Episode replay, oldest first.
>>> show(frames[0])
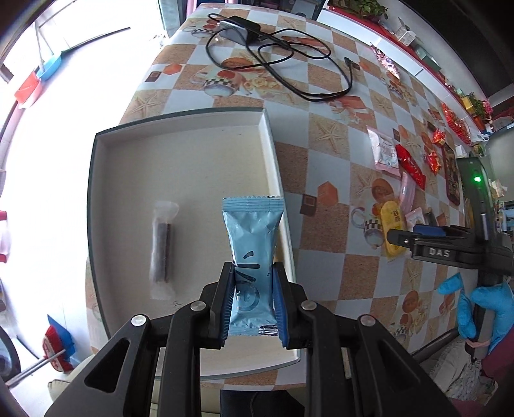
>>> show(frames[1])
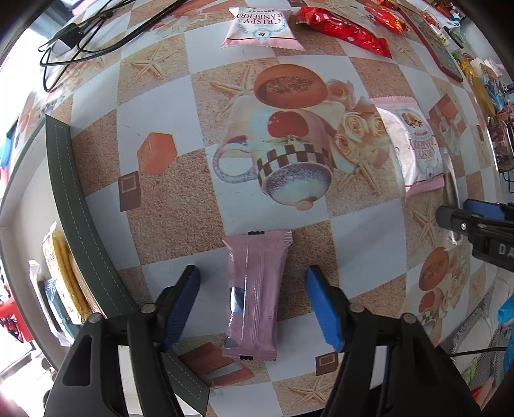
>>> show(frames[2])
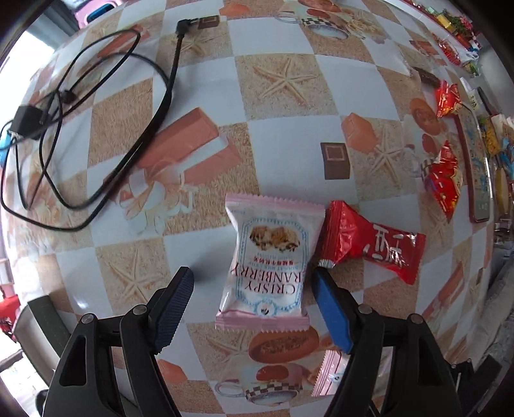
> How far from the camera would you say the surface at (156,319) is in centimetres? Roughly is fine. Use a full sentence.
From where the picture was taken, the surface at (156,319) is about 6 cm away.
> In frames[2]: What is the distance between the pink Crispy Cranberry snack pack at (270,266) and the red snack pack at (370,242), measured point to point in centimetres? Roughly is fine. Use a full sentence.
The actual distance between the pink Crispy Cranberry snack pack at (270,266) and the red snack pack at (370,242) is close to 6 cm.
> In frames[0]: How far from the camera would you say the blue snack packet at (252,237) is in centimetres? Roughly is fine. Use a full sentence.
The distance between the lens and the blue snack packet at (252,237) is 11 cm.
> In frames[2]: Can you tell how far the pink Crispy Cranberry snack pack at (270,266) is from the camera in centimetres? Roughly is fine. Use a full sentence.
In camera coordinates, the pink Crispy Cranberry snack pack at (270,266) has a depth of 10 cm.
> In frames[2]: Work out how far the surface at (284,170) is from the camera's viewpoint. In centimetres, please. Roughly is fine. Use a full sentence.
From where the picture was taken, the surface at (284,170) is about 11 cm away.
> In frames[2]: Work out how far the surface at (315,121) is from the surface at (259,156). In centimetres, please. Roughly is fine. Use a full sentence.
The straight-line distance between the surface at (315,121) and the surface at (259,156) is 4 cm.
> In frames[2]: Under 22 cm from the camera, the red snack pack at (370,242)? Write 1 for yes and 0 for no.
1
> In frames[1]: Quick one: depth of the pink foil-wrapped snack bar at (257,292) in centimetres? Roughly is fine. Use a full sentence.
Measured from the camera, the pink foil-wrapped snack bar at (257,292) is 11 cm away.
